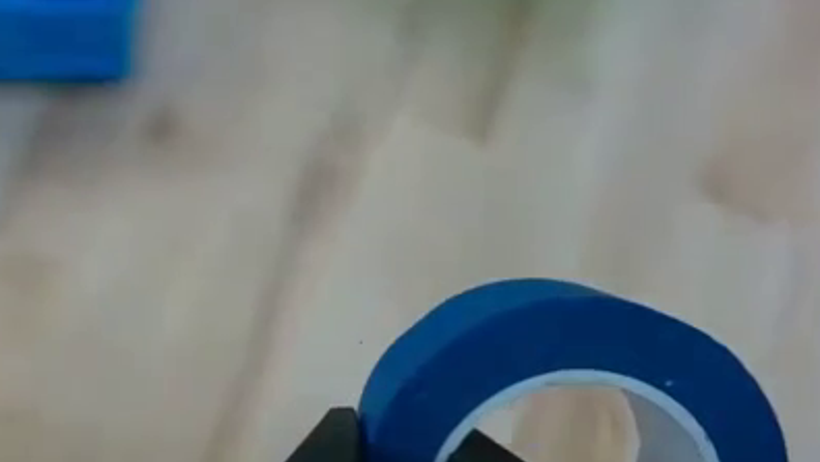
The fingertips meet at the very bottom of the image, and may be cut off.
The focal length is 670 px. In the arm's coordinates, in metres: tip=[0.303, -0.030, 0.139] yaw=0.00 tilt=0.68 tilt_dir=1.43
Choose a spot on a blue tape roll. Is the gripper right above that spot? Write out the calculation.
Blue tape roll: pixel (524, 336)
Spot straight below the gripper: (397, 441)
Gap right in the picture ≈ 0.015 m
Gap up in the picture ≈ 0.011 m
Picture right, in the arm's axes = (cos(yaw), sin(yaw)) = (cos(0.00), sin(0.00)) = (1.000, 0.000)
Picture up, in the arm's axes = (-sin(yaw), cos(yaw)) = (0.000, 1.000)
Move = gap right × picture right + gap up × picture up = 0.015 × (1.000, 0.000) + 0.011 × (0.000, 1.000) = (0.015, 0.011) m
Target = tip + move = (0.303, -0.030) + (0.015, 0.011) = (0.318, -0.019) m
Length of the move = √(0.015² + 0.011²) = 0.019 m
Lined up (within 0.02 m)? 0.019 < 0.02, so yes
